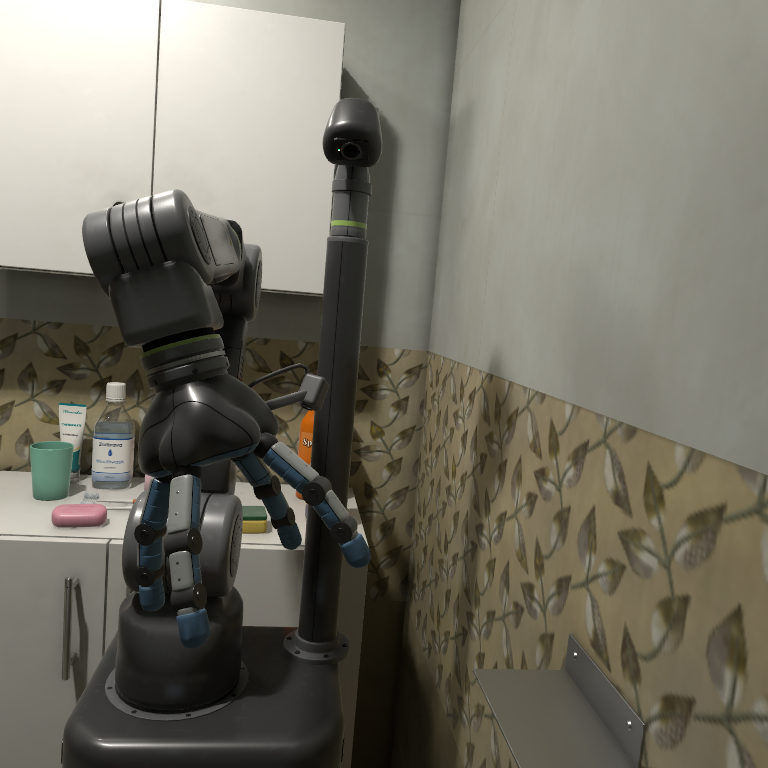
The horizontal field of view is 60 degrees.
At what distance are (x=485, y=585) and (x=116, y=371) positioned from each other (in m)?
0.921

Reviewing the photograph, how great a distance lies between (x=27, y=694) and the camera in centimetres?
109.1

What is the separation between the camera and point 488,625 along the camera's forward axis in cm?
94.7

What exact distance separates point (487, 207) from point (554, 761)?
2.718 feet

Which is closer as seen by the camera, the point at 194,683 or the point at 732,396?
the point at 732,396

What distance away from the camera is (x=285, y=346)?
1.473m

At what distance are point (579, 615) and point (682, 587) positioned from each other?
0.187 meters

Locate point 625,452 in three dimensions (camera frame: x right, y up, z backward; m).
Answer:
(0.217, -0.061, -0.594)

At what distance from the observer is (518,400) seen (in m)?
0.887

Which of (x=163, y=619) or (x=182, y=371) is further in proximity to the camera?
(x=163, y=619)

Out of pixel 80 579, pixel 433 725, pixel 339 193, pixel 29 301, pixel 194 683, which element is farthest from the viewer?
pixel 29 301

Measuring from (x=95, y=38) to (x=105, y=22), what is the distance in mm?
33

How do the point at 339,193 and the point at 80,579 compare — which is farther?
the point at 80,579

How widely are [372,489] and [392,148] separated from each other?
767mm

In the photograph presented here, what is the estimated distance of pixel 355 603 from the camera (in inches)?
44.98

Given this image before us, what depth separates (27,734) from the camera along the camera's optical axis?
109.9 cm

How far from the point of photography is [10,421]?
142.0 cm

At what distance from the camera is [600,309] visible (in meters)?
0.664

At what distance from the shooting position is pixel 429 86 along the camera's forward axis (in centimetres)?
144.5

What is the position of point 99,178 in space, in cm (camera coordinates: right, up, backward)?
(-51.4, 37.1, -119.6)

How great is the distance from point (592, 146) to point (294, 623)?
87.3 cm

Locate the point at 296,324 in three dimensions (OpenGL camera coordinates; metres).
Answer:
(-0.194, 0.132, -1.471)

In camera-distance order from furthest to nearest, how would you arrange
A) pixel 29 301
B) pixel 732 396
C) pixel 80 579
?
1. pixel 29 301
2. pixel 80 579
3. pixel 732 396
